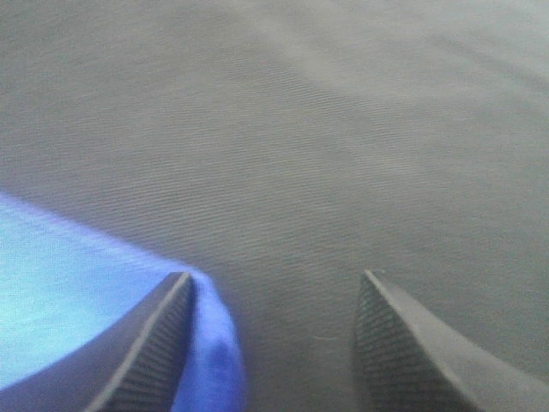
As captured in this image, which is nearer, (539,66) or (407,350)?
(407,350)

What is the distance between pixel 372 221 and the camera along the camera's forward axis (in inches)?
7.53

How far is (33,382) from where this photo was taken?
67 millimetres

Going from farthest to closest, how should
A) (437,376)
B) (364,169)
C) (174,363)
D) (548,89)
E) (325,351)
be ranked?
1. (548,89)
2. (364,169)
3. (325,351)
4. (174,363)
5. (437,376)

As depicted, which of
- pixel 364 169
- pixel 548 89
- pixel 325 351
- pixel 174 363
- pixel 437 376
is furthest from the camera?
pixel 548 89

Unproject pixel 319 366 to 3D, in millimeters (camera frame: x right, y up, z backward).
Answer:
(15, -60, -148)

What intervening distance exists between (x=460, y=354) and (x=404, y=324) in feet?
0.047

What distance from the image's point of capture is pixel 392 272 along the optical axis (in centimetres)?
17.7

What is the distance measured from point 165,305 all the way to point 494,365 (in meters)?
0.066

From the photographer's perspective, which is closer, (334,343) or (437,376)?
(437,376)

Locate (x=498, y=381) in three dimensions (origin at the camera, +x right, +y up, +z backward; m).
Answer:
(0.036, -0.030, -0.069)

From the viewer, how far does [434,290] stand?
17.6cm

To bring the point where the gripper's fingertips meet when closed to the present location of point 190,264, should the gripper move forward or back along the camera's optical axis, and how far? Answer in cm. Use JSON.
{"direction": "forward", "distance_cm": 3.4}

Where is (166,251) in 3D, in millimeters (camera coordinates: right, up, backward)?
(-39, -22, -155)

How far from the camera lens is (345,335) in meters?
0.157

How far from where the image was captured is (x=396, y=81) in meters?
0.262

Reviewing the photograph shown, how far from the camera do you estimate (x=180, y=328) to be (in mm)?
108

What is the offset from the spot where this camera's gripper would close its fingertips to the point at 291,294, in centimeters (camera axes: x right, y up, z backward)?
(0.6, -0.7, -4.0)

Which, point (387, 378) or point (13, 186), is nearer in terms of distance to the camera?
point (387, 378)

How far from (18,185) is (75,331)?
6.0 centimetres

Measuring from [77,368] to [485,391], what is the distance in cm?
6.5

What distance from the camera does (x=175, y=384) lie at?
4.18 inches

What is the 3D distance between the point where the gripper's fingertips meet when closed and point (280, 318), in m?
0.036

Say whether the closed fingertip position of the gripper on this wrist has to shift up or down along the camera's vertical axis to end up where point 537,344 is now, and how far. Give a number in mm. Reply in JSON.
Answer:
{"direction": "down", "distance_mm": 31}

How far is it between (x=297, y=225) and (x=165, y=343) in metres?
0.092

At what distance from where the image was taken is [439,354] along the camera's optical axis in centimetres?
7.8
